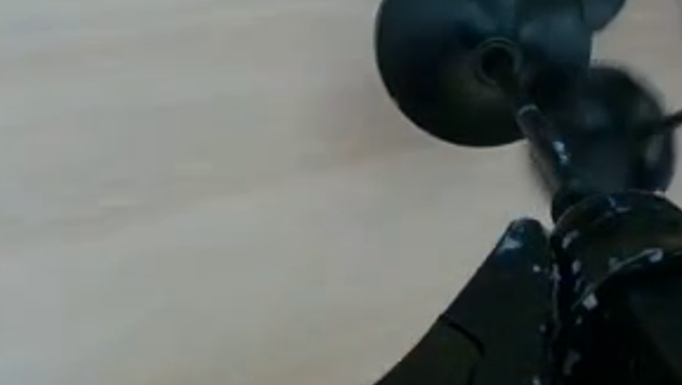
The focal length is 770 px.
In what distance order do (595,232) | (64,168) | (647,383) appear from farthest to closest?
(64,168) → (595,232) → (647,383)

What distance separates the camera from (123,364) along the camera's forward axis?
26.6 cm

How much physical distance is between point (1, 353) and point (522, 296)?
0.719 feet

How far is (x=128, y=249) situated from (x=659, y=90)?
0.736ft

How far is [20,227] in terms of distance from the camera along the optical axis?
26.4 centimetres

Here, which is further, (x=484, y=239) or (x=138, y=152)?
(x=484, y=239)

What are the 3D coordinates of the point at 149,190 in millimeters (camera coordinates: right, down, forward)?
(-62, -2, 273)

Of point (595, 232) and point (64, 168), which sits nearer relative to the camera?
point (595, 232)

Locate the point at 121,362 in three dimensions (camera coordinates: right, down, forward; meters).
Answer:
(-0.068, 0.053, 0.266)

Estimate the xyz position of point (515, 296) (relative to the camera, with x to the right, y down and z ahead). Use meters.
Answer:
(0.018, 0.011, 0.079)

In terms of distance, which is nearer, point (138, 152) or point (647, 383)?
point (647, 383)

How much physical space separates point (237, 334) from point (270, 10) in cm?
11.6

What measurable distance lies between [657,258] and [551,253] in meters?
0.01

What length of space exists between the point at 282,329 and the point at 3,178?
101 mm

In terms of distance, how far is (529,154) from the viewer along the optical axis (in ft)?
1.00

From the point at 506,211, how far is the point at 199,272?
0.381 feet

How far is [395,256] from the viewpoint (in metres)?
0.29

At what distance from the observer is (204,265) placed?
274 mm

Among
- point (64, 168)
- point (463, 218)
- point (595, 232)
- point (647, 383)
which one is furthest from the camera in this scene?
point (463, 218)

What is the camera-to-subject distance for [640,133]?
299 mm

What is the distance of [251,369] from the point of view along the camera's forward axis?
0.899 feet

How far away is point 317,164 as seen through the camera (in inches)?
11.27

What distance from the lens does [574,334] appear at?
0.08 m
